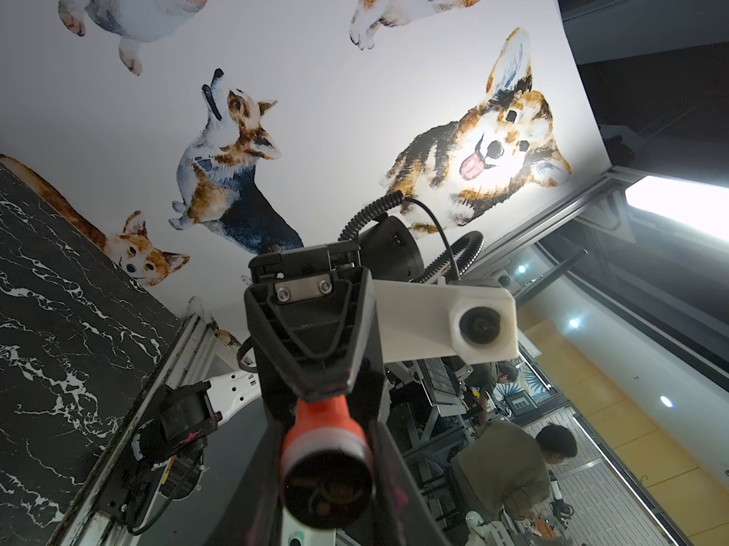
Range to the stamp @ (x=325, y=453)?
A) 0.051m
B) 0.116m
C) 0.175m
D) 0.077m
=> D) 0.077m
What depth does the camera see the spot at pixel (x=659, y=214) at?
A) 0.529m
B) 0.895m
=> A) 0.529m
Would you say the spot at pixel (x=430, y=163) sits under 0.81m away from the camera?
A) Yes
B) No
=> A) Yes
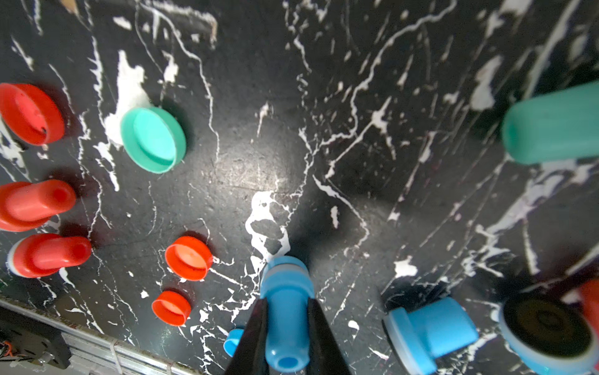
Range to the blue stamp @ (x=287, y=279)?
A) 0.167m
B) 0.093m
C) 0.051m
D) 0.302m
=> B) 0.093m
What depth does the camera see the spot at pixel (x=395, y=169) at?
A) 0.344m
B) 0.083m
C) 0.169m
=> B) 0.083m
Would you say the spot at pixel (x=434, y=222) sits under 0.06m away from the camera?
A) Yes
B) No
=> B) No
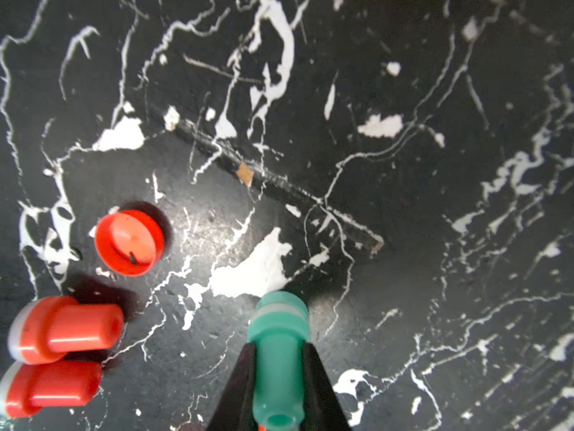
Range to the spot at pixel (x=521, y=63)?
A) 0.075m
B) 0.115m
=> A) 0.075m
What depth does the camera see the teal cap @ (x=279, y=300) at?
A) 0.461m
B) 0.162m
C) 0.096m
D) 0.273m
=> C) 0.096m
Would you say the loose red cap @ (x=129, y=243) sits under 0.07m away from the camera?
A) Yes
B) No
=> B) No
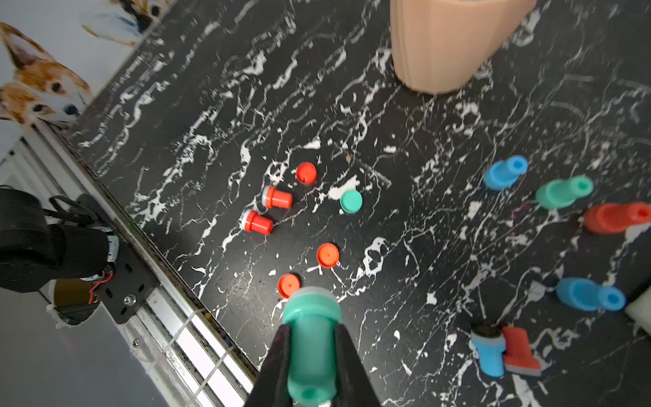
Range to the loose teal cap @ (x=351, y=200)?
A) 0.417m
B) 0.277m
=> B) 0.277m
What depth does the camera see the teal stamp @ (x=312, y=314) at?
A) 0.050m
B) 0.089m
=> B) 0.089m
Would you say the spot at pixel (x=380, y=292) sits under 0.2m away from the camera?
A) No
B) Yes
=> A) No
